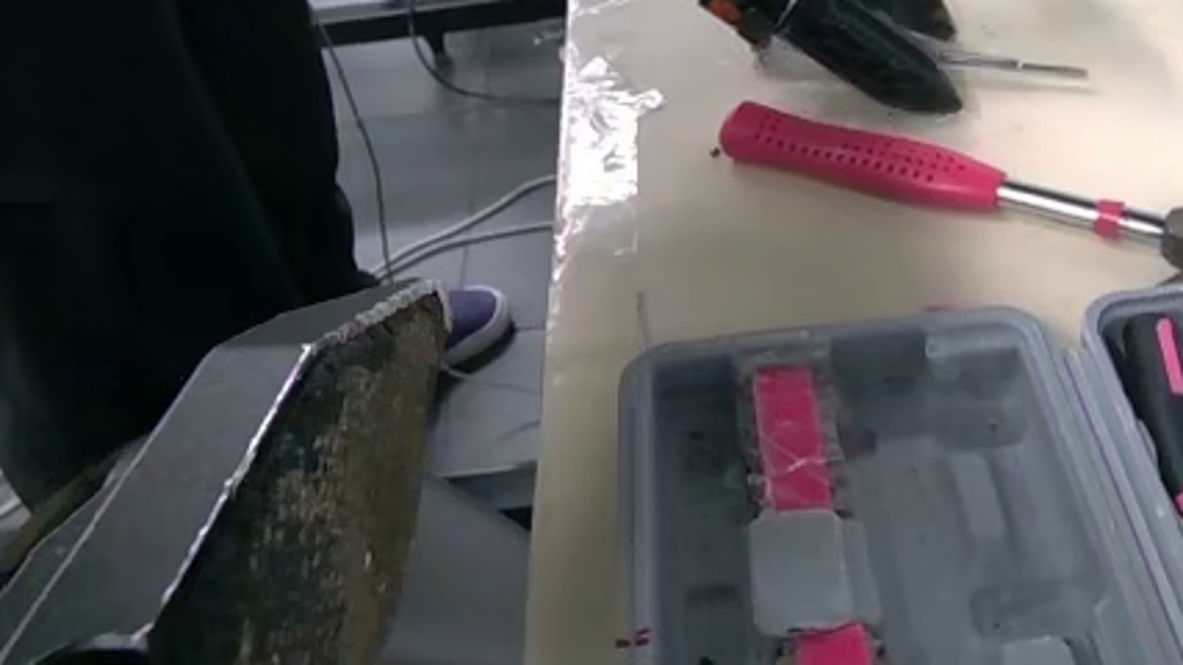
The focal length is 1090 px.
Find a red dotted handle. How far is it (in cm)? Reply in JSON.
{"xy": [885, 164], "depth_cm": 36.3}
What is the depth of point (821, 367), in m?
0.30
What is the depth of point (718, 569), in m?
0.26
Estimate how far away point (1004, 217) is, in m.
0.36
